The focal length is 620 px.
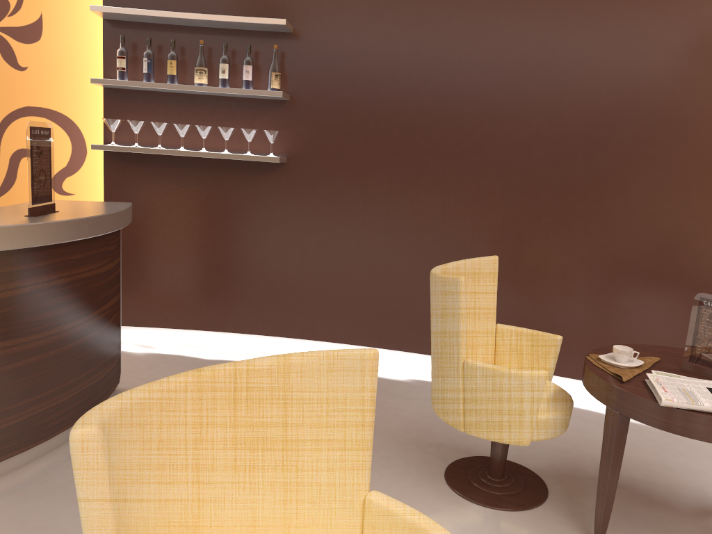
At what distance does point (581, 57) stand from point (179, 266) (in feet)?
10.0

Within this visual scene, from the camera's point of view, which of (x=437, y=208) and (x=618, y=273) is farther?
(x=437, y=208)

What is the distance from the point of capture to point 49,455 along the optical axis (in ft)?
9.39

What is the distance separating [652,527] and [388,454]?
47.6 inches

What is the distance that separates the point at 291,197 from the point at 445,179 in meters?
1.08

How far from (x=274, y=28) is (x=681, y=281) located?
304cm

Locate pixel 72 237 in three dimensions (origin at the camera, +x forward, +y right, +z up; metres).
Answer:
(2.75, -1.26, 0.13)

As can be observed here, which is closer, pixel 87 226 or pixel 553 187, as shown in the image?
pixel 87 226

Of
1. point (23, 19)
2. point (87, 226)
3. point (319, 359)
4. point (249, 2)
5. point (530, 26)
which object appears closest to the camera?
point (319, 359)

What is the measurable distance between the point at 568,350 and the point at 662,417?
75.9 inches

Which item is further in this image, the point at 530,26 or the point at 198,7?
the point at 198,7

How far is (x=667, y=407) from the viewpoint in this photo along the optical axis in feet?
7.10

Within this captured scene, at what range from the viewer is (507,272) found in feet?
13.6

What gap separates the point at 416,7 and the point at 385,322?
2132mm

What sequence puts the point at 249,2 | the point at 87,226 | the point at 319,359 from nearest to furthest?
the point at 319,359, the point at 87,226, the point at 249,2

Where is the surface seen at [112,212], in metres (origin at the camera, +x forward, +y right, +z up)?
(3.07, -1.21, 0.27)

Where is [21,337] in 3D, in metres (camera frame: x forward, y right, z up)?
(2.61, -1.42, -0.30)

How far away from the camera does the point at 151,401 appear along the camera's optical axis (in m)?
1.21

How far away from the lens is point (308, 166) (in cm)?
431

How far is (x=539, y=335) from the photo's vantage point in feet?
9.89

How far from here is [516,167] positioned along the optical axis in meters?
4.01

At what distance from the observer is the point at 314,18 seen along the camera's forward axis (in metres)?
4.13

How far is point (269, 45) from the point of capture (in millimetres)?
4191
